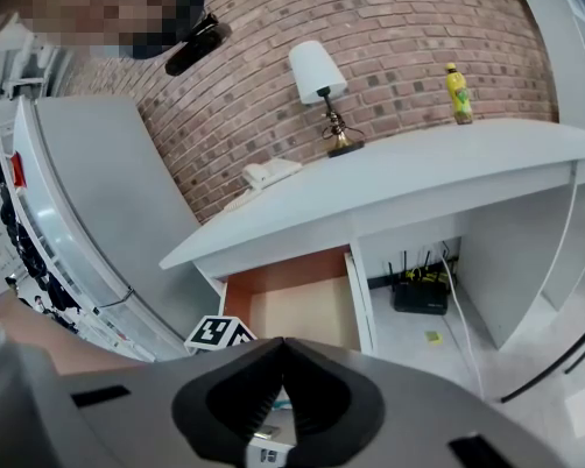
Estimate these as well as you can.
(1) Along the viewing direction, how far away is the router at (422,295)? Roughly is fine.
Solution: 0.72 m
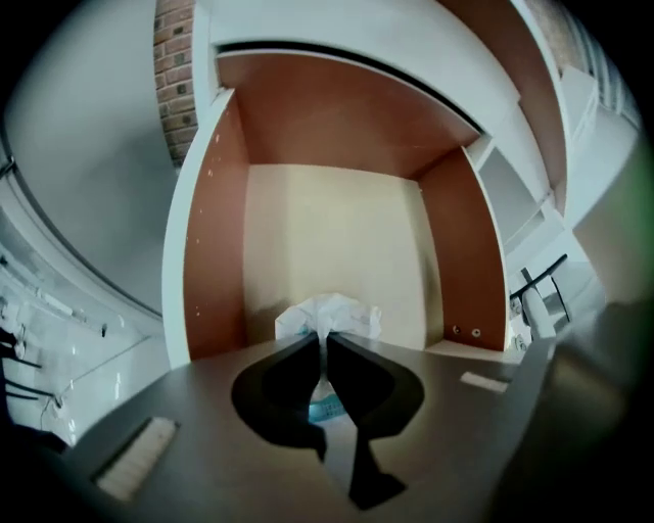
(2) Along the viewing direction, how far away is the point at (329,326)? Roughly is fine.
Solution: 0.10 m
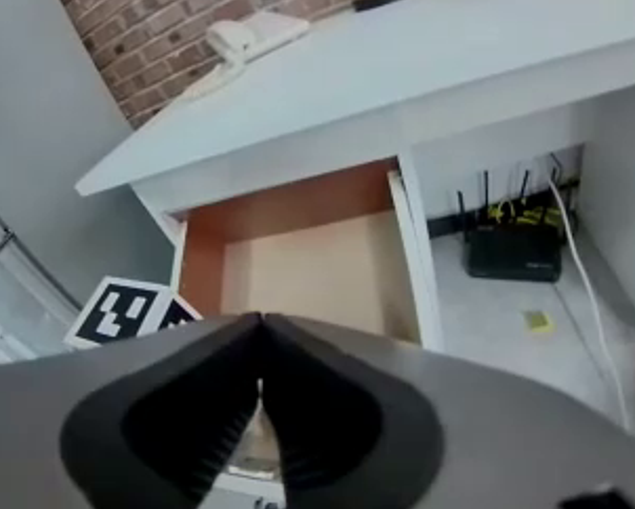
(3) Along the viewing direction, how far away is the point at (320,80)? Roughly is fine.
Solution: 0.25 m
